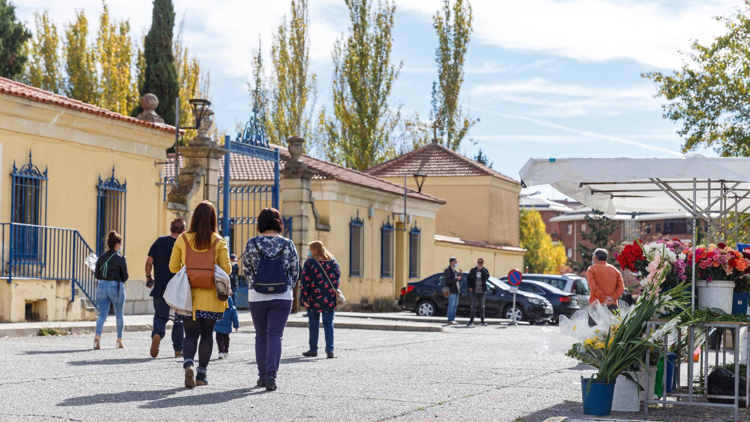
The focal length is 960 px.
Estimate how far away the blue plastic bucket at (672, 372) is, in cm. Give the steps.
Edges: (671, 352), (671, 392)
Real size ≈ 35.5 cm
Apparent size = 392 - 352 = 40 px
Distance = focal length × real size / apparent size = 960 × 35.5 / 40 = 852.0 cm
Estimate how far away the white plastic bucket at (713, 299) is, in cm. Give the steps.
Edges: (697, 297), (733, 297)
Real size ≈ 30.5 cm
Apparent size = 733 - 697 = 36 px
Distance = focal length × real size / apparent size = 960 × 30.5 / 36 = 813.3 cm
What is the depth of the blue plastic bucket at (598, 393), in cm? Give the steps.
Edges: (596, 379), (596, 415)
Real size ≈ 30.2 cm
Apparent size = 415 - 379 = 36 px
Distance = focal length × real size / apparent size = 960 × 30.2 / 36 = 805.3 cm
